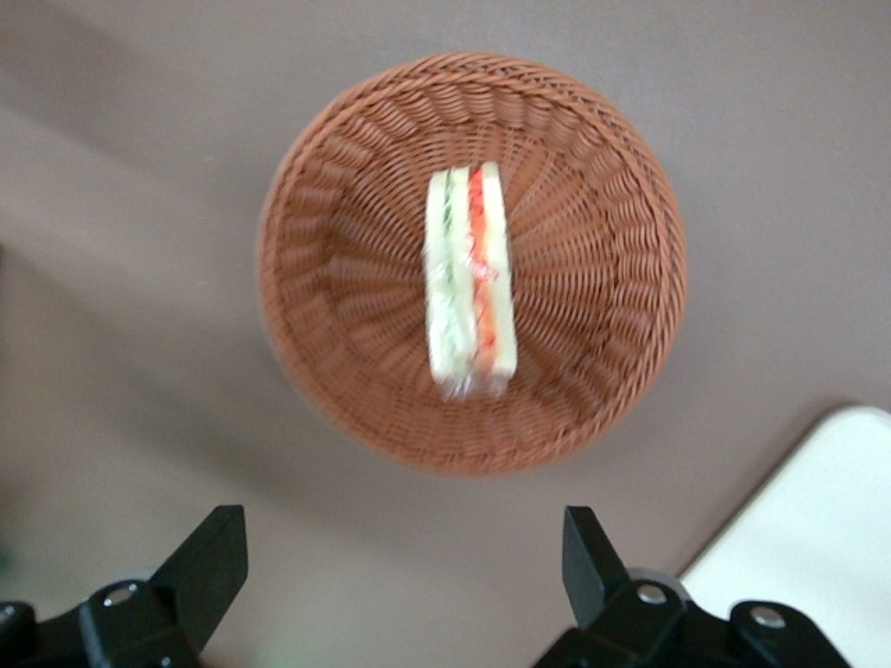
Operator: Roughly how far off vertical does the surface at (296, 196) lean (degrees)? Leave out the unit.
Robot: 29
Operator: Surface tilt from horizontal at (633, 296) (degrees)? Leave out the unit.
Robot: 63
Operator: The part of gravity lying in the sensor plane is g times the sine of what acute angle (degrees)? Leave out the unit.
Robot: 19
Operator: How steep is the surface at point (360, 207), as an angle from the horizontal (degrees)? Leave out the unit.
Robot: 6
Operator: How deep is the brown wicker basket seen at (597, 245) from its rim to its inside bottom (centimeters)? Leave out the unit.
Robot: 4.2
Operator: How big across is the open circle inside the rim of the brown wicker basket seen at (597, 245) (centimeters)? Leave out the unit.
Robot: 27.5
